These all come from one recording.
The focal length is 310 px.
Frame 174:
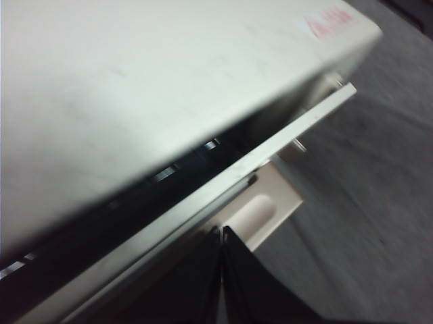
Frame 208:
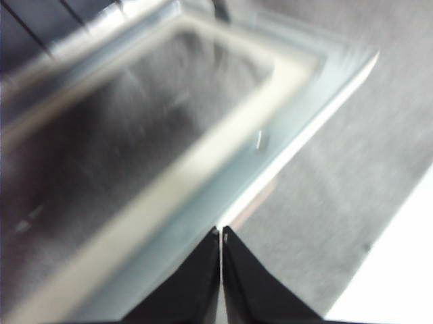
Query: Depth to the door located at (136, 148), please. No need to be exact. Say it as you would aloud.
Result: two hundred fifty-eight millimetres
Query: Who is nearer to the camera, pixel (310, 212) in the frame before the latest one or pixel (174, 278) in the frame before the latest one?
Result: pixel (174, 278) in the frame before the latest one
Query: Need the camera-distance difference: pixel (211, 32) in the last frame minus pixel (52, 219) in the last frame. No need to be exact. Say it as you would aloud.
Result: seventy-one millimetres
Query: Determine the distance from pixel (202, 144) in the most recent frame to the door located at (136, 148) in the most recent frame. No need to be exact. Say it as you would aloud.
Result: fifty-eight millimetres
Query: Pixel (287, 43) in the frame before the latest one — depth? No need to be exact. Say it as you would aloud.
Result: one hundred seventy-seven millimetres
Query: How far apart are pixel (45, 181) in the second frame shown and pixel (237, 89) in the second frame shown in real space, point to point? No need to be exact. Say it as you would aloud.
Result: one hundred eighty-three millimetres
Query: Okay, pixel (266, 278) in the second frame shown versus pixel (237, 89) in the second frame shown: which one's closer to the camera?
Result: pixel (266, 278) in the second frame shown
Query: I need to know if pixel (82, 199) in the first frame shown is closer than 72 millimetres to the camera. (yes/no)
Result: no
